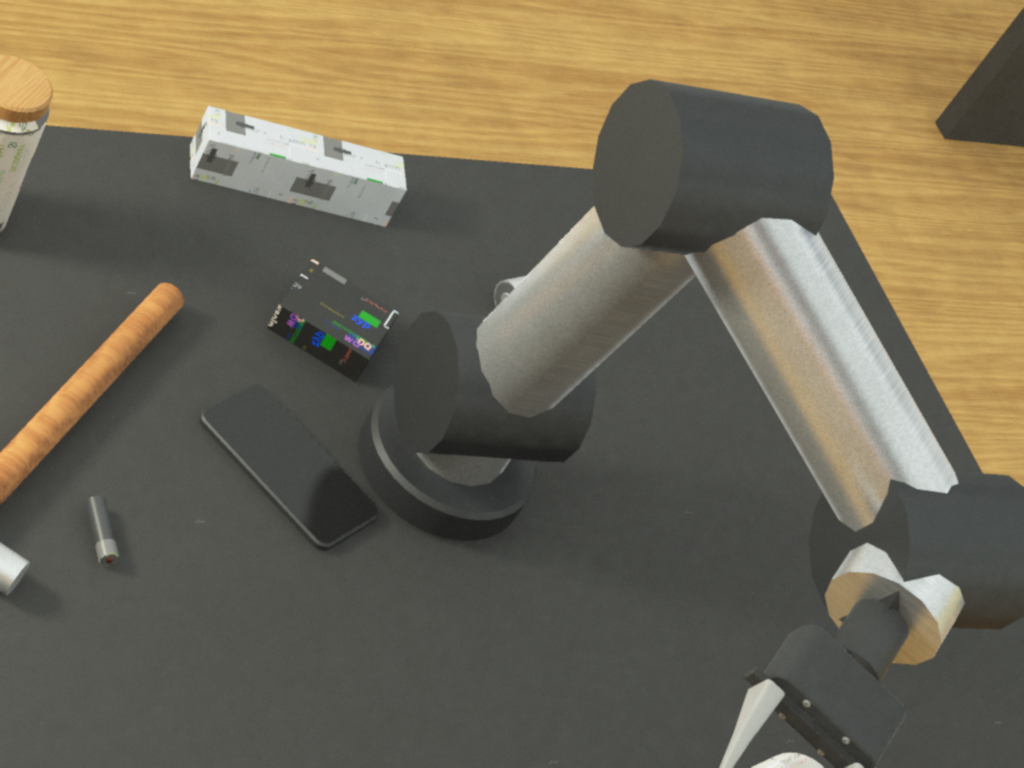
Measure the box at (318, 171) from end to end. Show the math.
True size: about 18.1 cm
Endpoints: (192, 140), (404, 193)
Size in pixels = sqrt((404 - 192)^2 + (193 - 140)^2) = 219 px
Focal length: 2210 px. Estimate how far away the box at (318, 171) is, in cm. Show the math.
Distance = focal length * true size / size in pixels = 2210 * 18.1 / 219 = 182.7 cm
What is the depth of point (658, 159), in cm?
138.0
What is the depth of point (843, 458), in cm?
143.4
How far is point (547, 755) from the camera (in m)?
1.597
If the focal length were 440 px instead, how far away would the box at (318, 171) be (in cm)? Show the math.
Distance = focal length * true size / size in pixels = 440 * 18.1 / 219 = 36.4 cm
